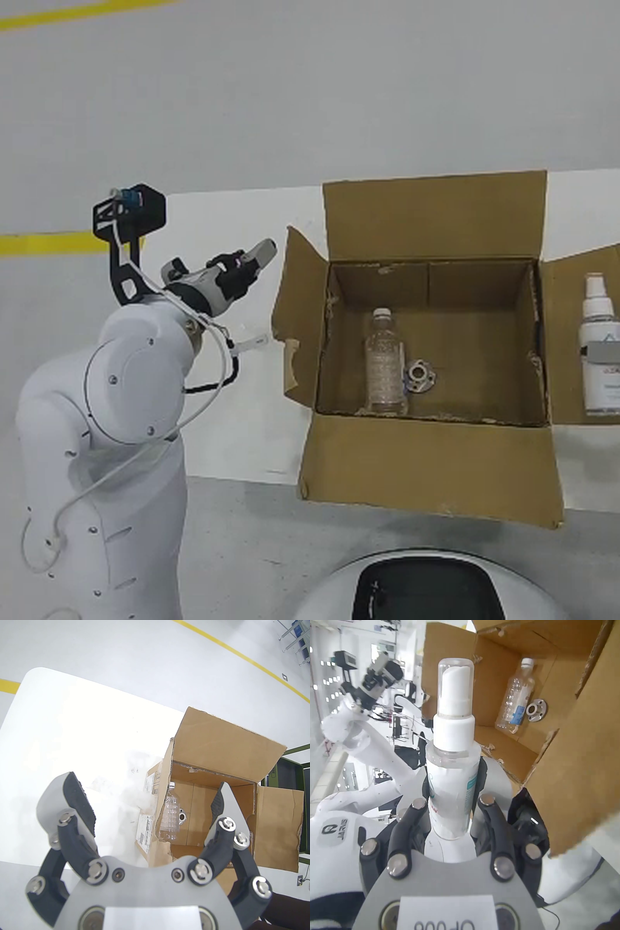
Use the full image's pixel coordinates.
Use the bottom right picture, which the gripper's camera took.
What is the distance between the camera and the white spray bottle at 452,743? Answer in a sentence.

That's 89mm.

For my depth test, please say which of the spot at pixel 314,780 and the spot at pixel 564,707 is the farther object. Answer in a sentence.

The spot at pixel 314,780, it's more distant.

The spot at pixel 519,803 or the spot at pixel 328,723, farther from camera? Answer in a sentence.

The spot at pixel 519,803 is the farther one.

